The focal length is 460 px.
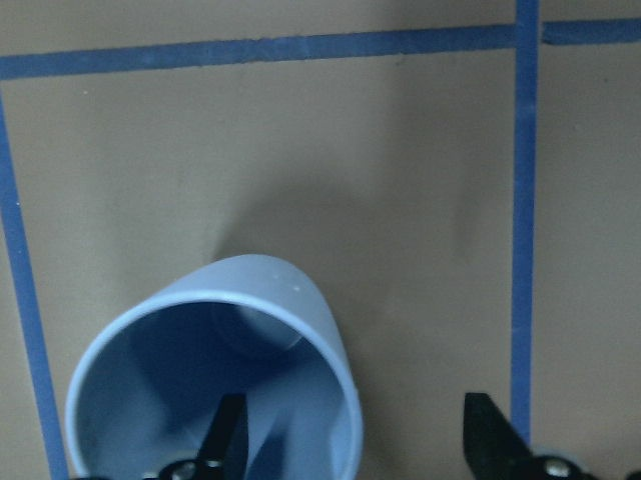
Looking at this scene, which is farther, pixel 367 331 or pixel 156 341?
pixel 367 331

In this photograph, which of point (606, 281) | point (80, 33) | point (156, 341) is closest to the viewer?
point (156, 341)

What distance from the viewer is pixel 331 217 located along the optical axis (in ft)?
0.70

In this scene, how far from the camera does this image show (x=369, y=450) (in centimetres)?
23.5

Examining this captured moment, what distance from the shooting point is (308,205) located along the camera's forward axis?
213 mm

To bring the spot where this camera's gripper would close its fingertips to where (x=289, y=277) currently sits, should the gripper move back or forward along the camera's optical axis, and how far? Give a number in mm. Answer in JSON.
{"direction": "forward", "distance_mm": 22}

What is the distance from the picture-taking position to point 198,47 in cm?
20.0

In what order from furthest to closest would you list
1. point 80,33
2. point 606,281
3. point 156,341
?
point 606,281, point 80,33, point 156,341

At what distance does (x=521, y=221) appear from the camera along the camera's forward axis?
214mm

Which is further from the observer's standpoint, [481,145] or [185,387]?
[481,145]

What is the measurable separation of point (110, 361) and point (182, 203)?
0.307 feet

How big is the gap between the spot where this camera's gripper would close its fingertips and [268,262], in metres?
0.07

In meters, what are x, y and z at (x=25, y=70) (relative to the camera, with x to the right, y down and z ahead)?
(-0.131, -0.074, 0.202)

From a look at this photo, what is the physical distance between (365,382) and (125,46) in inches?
7.46

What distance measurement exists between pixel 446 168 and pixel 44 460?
0.25 meters

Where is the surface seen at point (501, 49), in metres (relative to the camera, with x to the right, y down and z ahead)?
(0.077, -0.083, 0.201)

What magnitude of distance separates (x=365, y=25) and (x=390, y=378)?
0.538ft

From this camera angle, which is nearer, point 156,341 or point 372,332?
point 156,341

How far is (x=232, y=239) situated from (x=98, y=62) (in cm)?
9.6

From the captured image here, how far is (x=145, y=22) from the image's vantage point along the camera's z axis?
0.20 metres

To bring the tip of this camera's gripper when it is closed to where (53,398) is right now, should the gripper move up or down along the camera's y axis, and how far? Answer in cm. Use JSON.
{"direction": "down", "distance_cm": 2.1}

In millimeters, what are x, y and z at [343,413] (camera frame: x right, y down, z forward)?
(6, 59, 156)

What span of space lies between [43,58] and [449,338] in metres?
0.22

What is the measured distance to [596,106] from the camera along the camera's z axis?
205 millimetres

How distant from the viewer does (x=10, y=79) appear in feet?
0.66

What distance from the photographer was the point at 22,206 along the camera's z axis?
21.2cm

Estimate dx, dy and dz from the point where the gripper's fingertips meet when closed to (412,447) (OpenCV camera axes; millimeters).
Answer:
(32, 47, 74)
